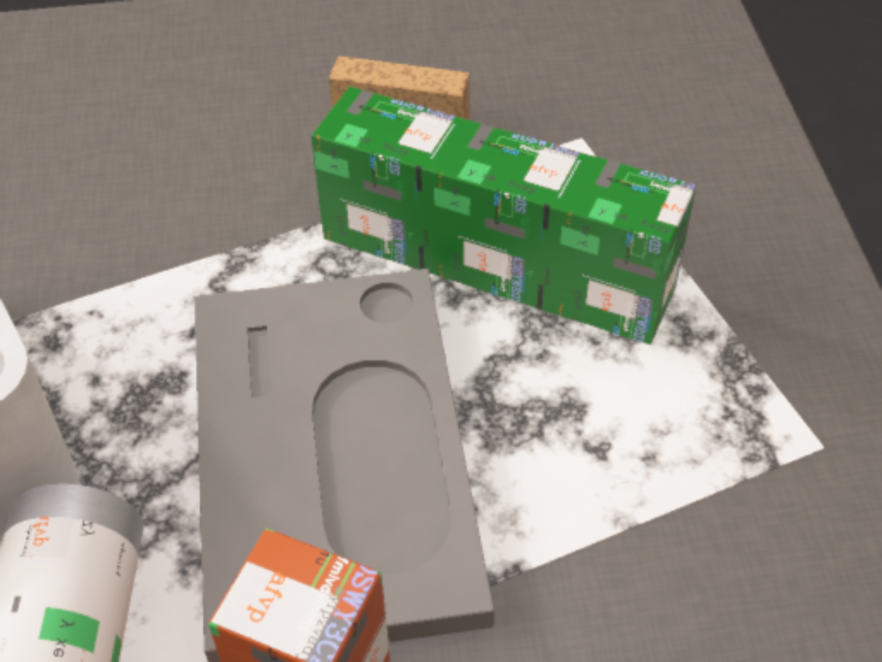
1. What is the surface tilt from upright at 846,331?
~90 degrees
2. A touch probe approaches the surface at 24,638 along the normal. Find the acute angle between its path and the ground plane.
~90 degrees
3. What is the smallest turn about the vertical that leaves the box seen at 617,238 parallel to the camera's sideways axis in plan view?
~24 degrees
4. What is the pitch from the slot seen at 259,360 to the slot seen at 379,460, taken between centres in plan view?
~79 millimetres
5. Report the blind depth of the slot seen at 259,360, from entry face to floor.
~3 millimetres
